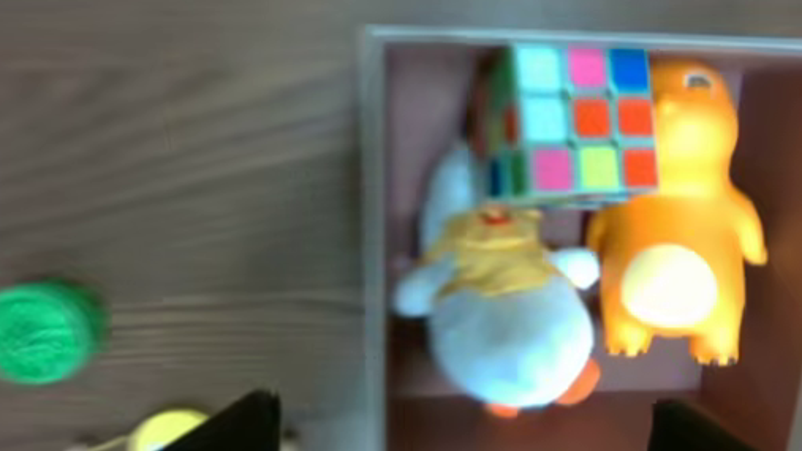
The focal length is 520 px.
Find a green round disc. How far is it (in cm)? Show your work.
Location: (35, 320)
Opposite edges: (31, 284), (42, 383)
Size in the image = sqrt((42 - 31)^2 + (383 - 284)^2) = 100 px
Actual size: about 5.2 cm
Depth = focal length * actual size / size in the image = 520 * 5.2 / 100 = 27.0 cm
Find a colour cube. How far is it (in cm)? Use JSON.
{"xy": [563, 105], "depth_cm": 19.5}
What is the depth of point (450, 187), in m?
0.251
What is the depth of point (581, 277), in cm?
25.5
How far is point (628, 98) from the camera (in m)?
0.198
